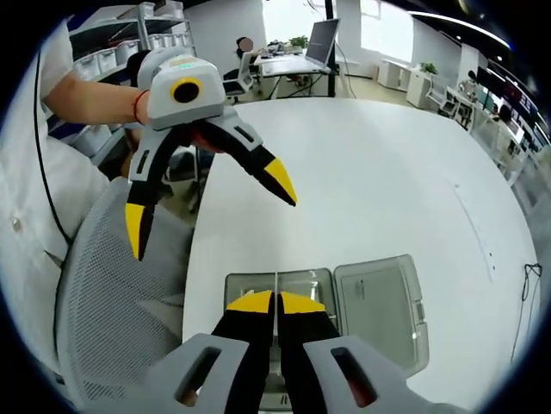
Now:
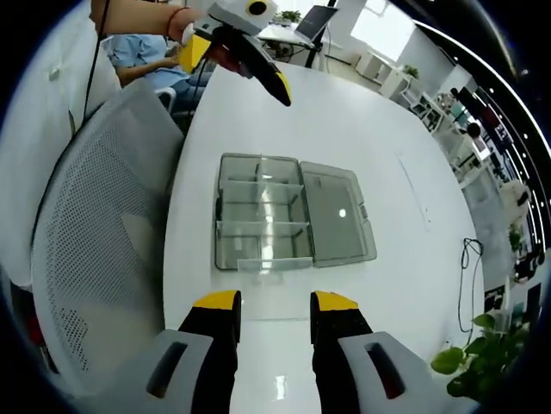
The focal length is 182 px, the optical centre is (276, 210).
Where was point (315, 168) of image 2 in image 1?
[356, 269]
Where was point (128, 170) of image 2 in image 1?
[133, 287]
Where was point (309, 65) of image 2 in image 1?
[332, 93]
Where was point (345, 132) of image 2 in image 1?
[391, 180]
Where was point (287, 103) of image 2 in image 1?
[292, 203]
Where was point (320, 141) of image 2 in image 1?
[362, 206]
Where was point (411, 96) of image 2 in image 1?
[437, 95]
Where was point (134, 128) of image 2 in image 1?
[128, 242]
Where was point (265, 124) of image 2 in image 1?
hidden
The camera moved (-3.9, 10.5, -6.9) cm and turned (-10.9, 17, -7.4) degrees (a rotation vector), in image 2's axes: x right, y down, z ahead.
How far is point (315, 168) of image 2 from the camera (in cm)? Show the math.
In image 1: (356, 269)
Lens distortion: too large to triangulate
Estimated depth ≈ 28.8 cm
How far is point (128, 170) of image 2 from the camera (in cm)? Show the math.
In image 1: (133, 287)
Lens distortion: too large to triangulate
Estimated depth ≈ 19.2 cm
